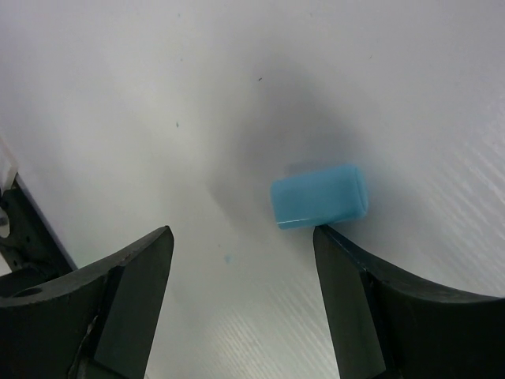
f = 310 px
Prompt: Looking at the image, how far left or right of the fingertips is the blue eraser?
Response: Right: 37mm

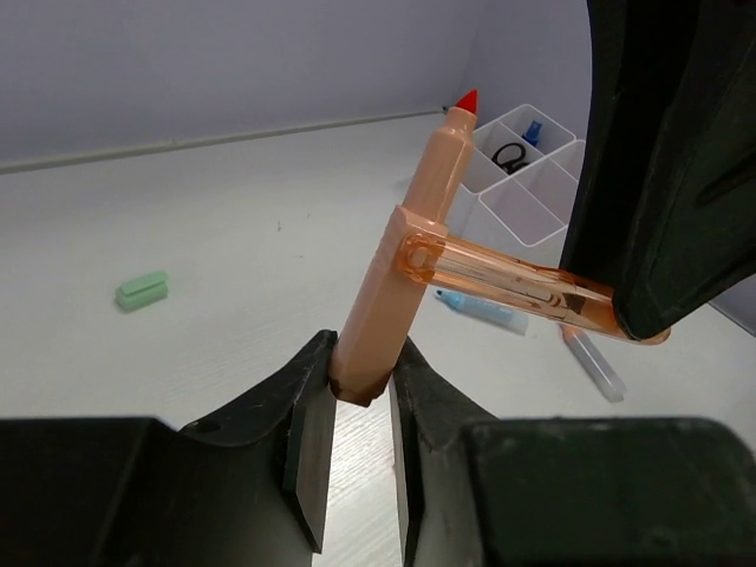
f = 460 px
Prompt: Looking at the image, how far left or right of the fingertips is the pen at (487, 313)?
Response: Right: 120mm

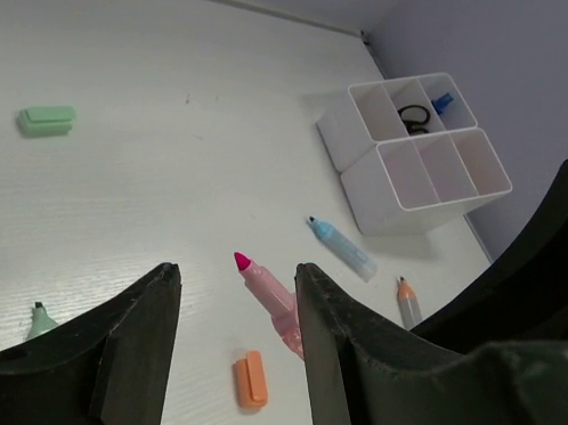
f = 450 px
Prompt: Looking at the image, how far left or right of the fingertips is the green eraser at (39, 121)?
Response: Left: 177mm

